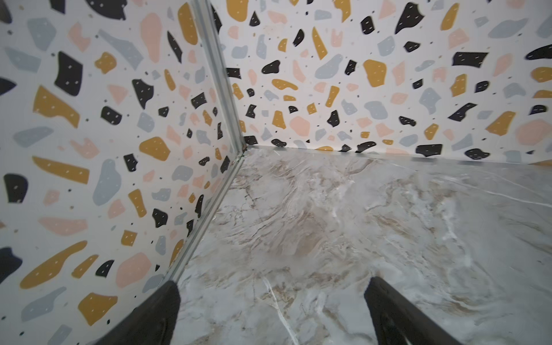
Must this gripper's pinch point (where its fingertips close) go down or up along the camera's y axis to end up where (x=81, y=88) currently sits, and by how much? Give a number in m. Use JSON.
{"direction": "up", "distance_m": 0.163}

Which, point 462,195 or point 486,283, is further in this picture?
point 462,195

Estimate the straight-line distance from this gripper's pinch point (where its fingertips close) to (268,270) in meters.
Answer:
0.269

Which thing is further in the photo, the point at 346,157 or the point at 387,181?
the point at 346,157

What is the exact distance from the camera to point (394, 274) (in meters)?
0.313

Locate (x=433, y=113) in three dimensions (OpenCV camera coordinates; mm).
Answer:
(367, -142, 441)

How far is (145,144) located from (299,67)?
0.364 meters

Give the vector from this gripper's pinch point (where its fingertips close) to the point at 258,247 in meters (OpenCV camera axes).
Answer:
(-0.028, 0.073, 0.282)

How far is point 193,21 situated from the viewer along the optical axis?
1.382 ft

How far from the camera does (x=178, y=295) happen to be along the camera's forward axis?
0.093m

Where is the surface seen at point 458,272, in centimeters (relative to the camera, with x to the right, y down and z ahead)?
(29.4, 13.7, 30.4)

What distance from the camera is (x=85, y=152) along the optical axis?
0.265 metres

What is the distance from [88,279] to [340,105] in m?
0.577

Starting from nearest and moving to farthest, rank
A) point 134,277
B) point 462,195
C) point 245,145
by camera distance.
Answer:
point 134,277 < point 462,195 < point 245,145

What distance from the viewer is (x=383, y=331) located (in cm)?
8.2

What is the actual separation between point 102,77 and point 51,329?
0.321 meters

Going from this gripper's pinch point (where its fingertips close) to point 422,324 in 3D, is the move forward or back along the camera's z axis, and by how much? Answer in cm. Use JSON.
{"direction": "back", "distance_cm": 2.9}

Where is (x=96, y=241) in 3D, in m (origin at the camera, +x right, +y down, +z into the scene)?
(-0.264, 0.086, 0.288)

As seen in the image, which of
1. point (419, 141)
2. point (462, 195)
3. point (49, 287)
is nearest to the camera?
point (49, 287)

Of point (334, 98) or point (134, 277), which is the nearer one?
point (134, 277)

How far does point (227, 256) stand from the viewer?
0.372 m

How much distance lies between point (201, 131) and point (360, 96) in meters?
0.397

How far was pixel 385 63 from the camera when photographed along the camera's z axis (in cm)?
40.6

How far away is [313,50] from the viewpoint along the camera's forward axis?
0.427 m

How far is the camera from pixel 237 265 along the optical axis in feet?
1.173

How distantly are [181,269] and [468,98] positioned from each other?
66.9 cm

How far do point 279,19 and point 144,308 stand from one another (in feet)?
1.630
